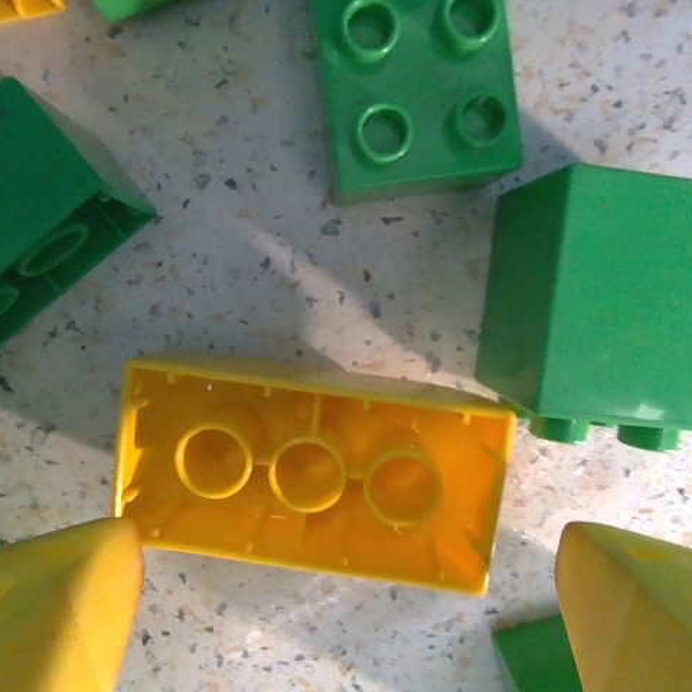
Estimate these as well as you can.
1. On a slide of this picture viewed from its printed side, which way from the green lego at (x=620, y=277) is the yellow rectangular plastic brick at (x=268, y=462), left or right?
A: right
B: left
B
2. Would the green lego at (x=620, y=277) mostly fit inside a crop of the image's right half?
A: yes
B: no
A
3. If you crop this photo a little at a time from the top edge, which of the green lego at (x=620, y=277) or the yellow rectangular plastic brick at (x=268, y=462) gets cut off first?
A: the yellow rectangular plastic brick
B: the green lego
B
